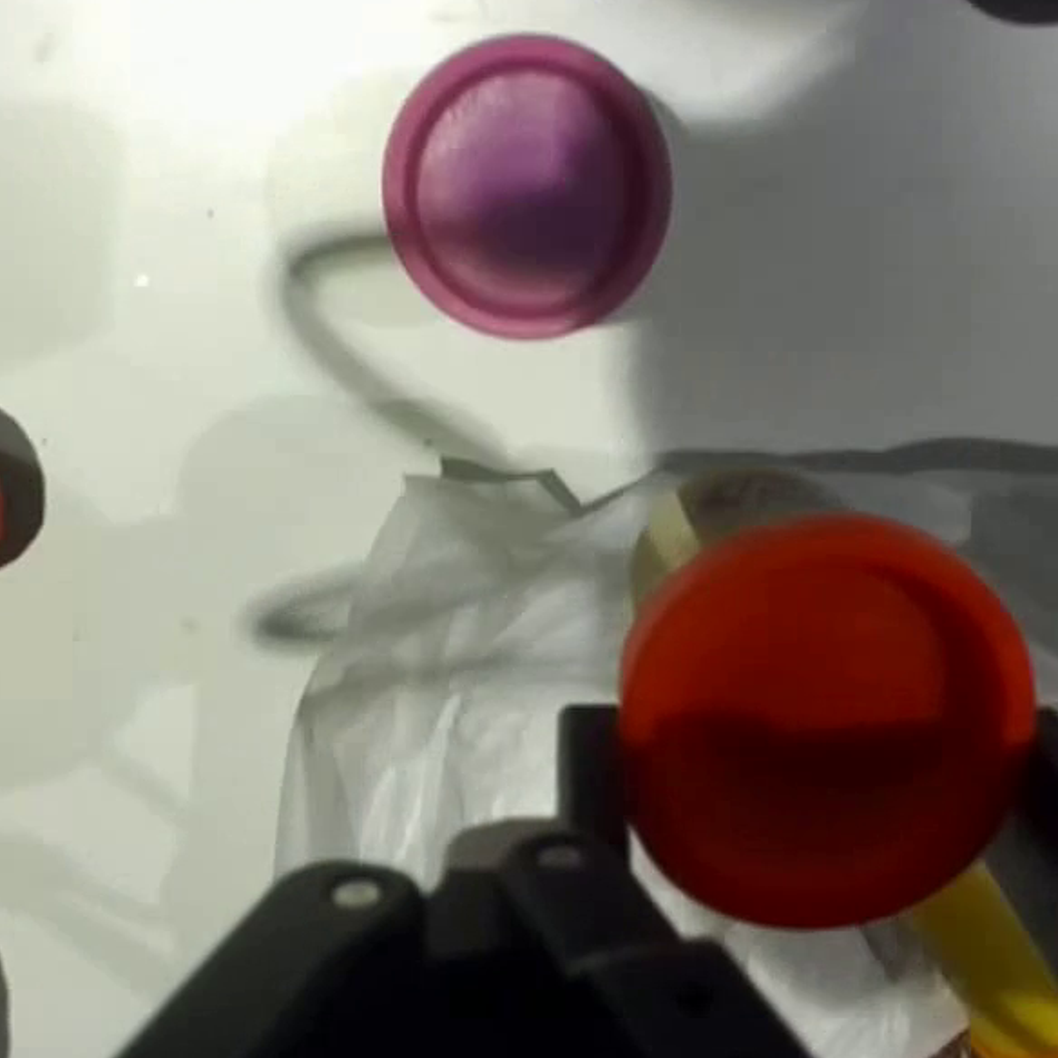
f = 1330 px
Prompt: For a two-finger grasp, how wide is the red lid at 827,667?
Response: 4.7 centimeters

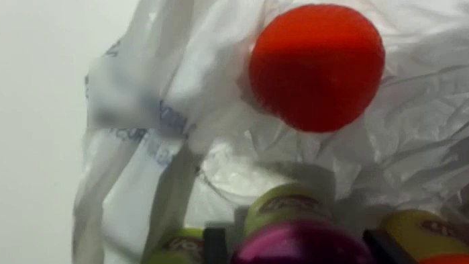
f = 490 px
Prompt: For a two-finger grasp, how wide is the red ball?
Response: 4.3 centimeters

